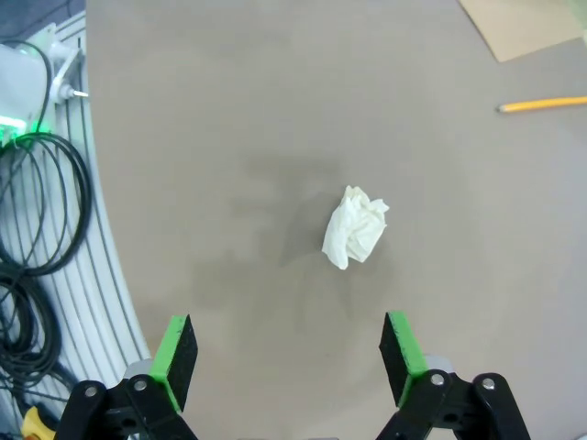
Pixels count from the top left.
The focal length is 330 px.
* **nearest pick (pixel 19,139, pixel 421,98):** pixel 421,98
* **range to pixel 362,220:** 0.248 metres
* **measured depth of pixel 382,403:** 0.275 metres
